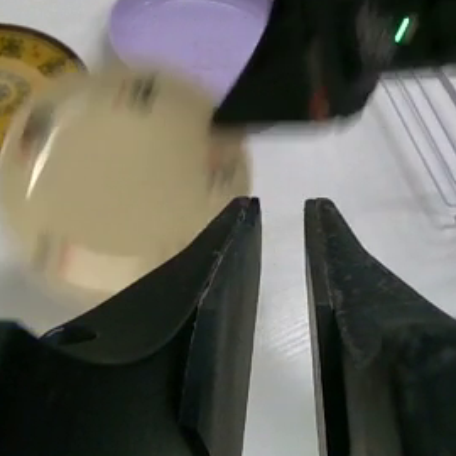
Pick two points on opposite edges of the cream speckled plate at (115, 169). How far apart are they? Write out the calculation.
Real span: about 14.4 cm
Edges: (18, 239), (210, 99)
Span in pixels = sqrt((210 - 18)^2 + (239 - 99)^2) = 238 px
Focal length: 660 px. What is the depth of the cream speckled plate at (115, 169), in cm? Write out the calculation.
Depth = focal length * real span / span in pixels = 660 * 14.4 / 238 = 39.9 cm
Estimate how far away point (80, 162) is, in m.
0.39
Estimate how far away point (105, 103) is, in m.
0.41
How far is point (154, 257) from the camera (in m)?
0.39
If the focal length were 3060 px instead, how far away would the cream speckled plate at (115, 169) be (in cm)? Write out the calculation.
Depth = focal length * real span / span in pixels = 3060 * 14.4 / 238 = 185.1 cm
